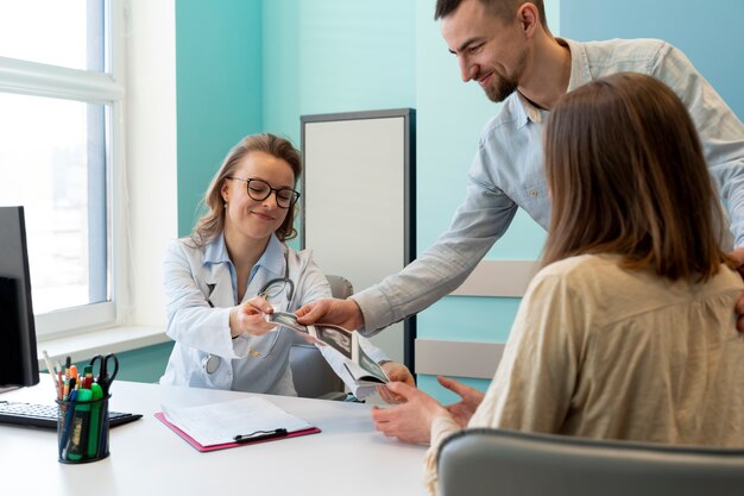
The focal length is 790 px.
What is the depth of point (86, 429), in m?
1.479
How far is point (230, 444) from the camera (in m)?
1.616
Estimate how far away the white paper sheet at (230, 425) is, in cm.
173.0
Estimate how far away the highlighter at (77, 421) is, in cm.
147.9
